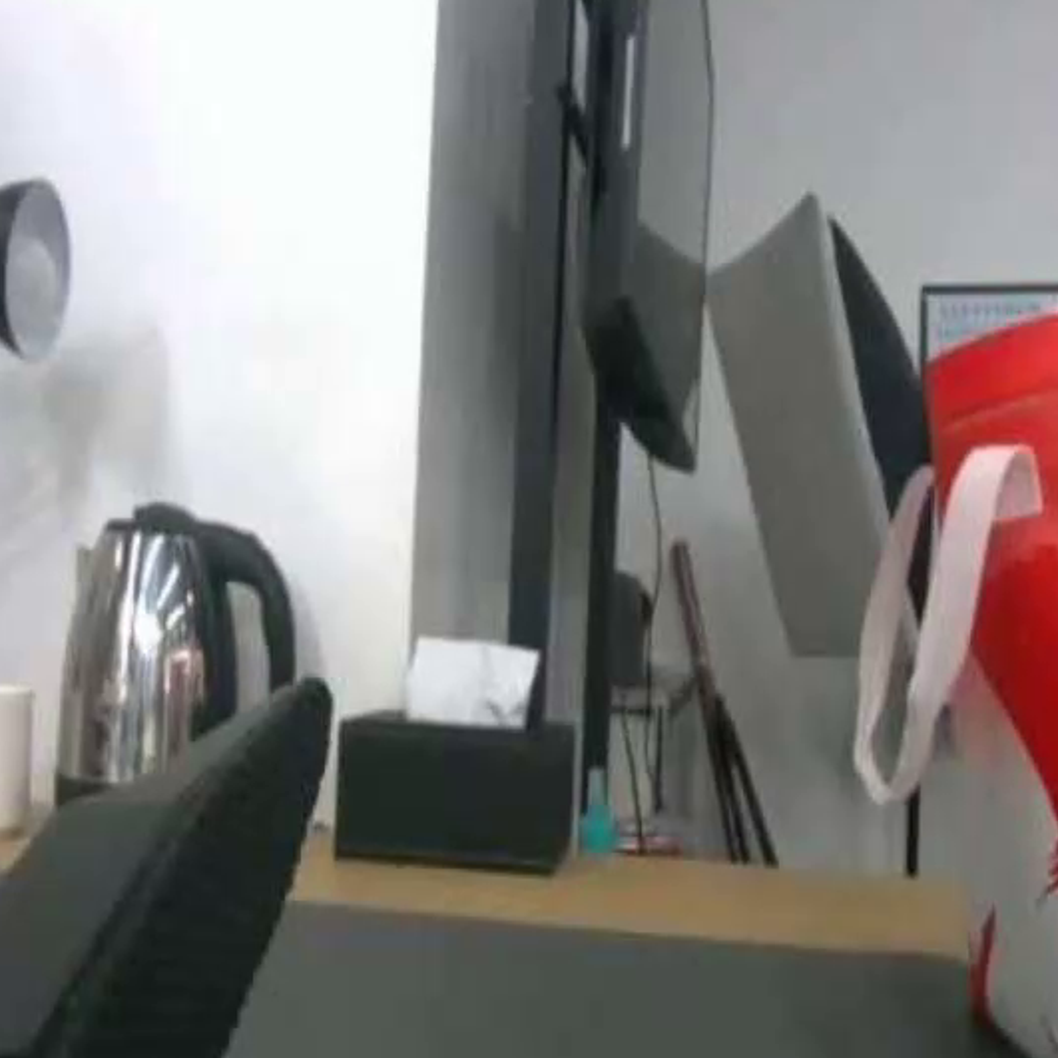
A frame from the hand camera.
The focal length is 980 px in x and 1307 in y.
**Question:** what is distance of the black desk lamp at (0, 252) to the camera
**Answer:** I'd say 0.802 m.

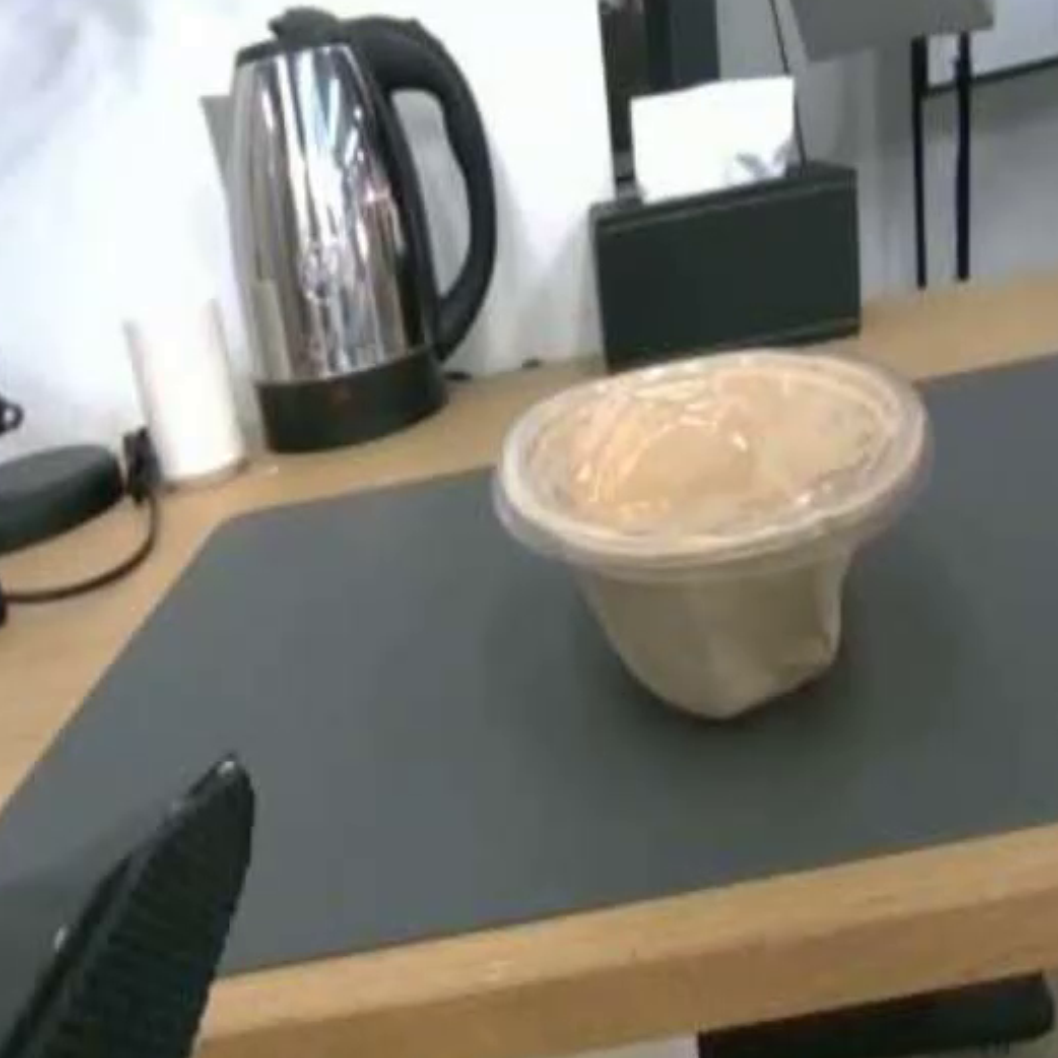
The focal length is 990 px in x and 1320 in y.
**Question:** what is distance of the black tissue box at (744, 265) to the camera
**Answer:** I'd say 0.734 m.

